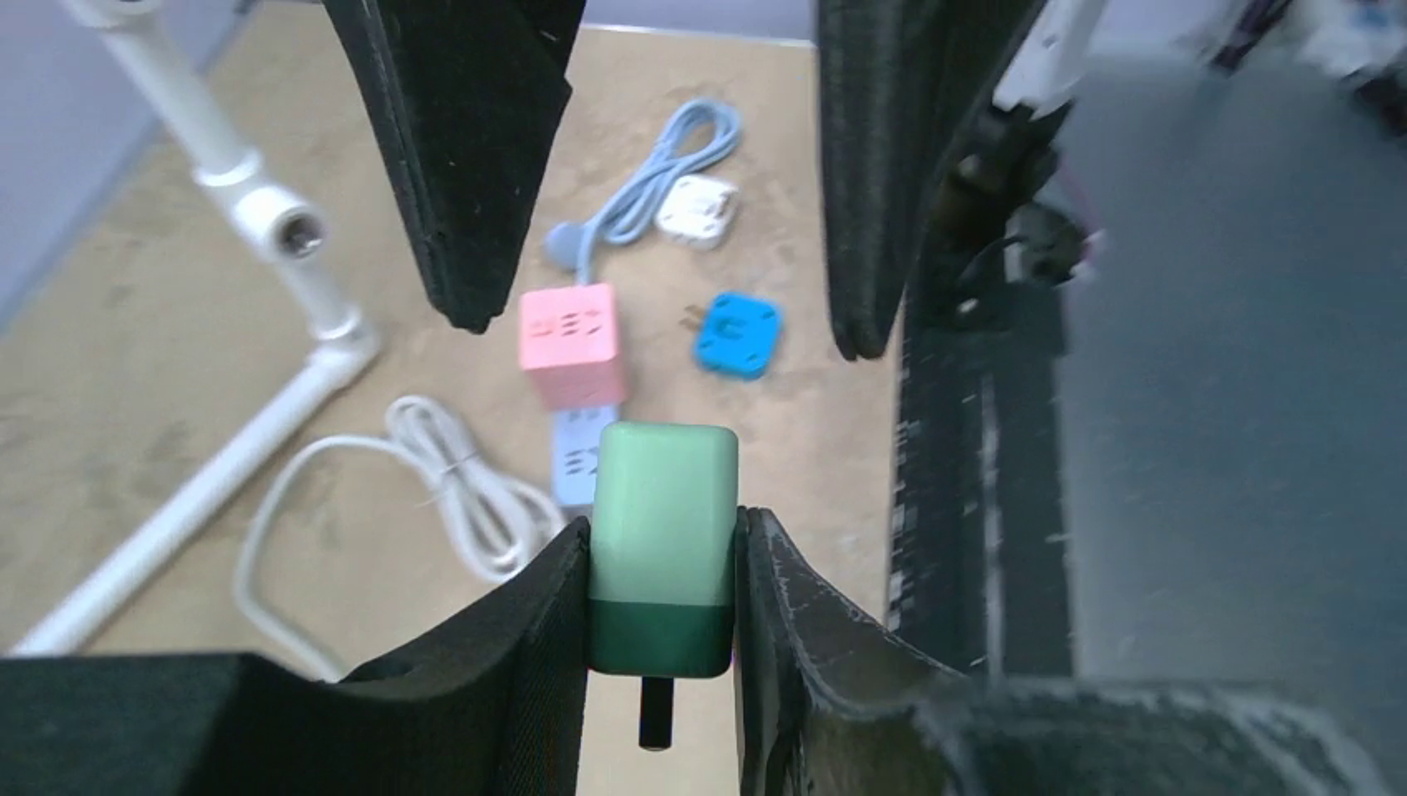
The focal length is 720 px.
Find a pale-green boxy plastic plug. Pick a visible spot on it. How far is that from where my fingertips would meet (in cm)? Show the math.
Where the fingertips would meet: pixel (676, 521), depth ≈ 14.8 cm
Pale-green boxy plastic plug: pixel (664, 531), depth ≈ 12.3 cm
Ahead = object depth - fingertip depth = 12.3 - 14.8 = -2.5 cm
Right of the fingertips ≈ -0.1 cm
Down from the fingertips ≈ -0.2 cm
Distance = √(ahead² + right² + down²) = √((-2.5)² + (-0.1)² + (-0.2)²) = 2.5 cm
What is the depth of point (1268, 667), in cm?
42.3
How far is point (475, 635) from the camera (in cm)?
8.2
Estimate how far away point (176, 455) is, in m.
0.507
